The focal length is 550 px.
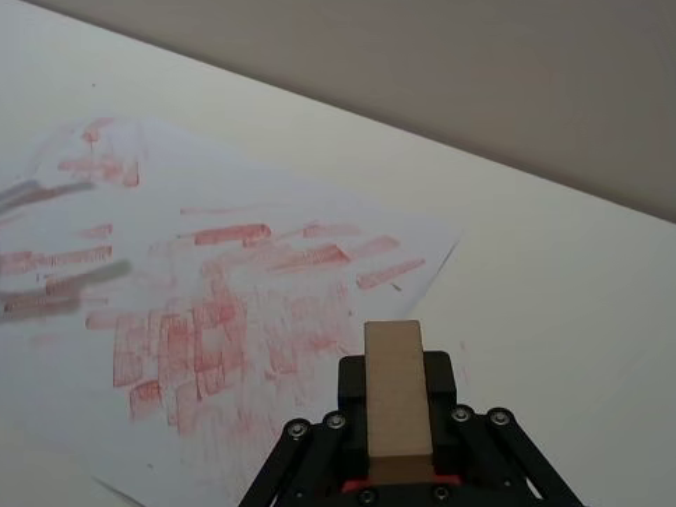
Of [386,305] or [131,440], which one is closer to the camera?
[131,440]

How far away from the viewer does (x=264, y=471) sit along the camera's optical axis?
133 millimetres

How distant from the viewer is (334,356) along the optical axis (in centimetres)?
26.5

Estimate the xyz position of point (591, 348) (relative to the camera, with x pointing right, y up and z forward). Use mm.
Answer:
(127, -48, 269)

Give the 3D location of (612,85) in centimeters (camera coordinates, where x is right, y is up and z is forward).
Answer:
(16.4, 10.1, 31.3)

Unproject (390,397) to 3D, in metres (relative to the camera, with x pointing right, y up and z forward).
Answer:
(0.015, -0.040, 0.153)

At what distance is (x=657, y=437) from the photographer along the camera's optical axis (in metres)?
0.235

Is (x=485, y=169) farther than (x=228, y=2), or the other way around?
(x=228, y=2)

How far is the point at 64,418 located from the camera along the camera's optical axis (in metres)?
0.236

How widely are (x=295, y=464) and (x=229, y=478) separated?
94 mm

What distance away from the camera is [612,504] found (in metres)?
0.214

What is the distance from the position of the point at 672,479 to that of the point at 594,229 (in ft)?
0.501

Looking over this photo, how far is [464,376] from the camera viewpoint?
259 millimetres

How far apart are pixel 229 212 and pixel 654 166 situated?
10.46 inches

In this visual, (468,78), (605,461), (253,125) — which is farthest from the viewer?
(253,125)

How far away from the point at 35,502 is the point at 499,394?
0.626ft

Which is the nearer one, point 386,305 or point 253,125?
point 386,305

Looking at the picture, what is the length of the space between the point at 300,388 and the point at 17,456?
112 mm

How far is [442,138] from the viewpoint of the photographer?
40.7 centimetres

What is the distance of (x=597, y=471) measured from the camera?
0.735ft

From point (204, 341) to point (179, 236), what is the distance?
79mm

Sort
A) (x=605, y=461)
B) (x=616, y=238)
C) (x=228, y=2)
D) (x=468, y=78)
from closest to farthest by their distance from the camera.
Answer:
1. (x=605, y=461)
2. (x=616, y=238)
3. (x=468, y=78)
4. (x=228, y=2)

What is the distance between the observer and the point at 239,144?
15.52 inches
